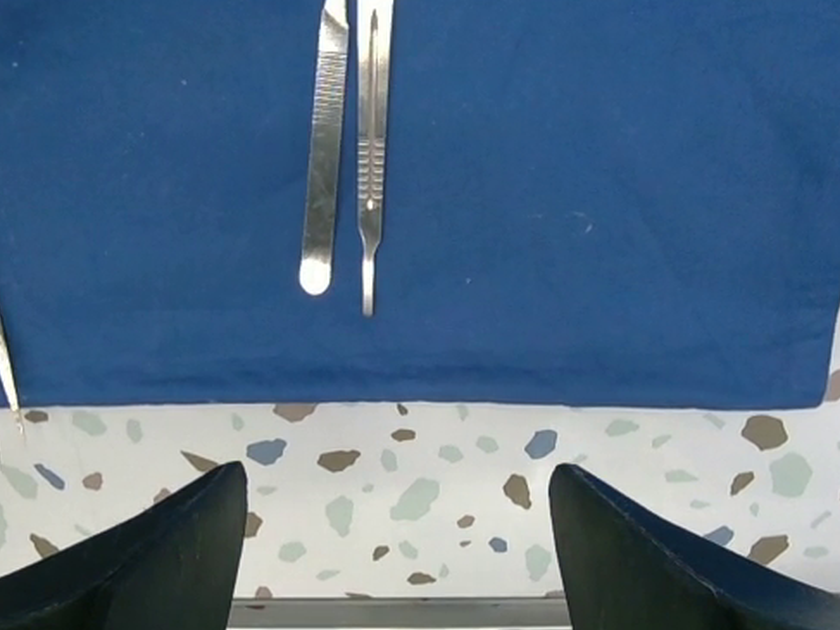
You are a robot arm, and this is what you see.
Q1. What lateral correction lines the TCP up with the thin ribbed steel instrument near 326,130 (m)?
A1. Best guess: 0.026 m left.

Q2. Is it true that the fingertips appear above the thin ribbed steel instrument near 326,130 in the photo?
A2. No.

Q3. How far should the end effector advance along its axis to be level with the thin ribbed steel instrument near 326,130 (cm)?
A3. Estimated 14.0 cm.

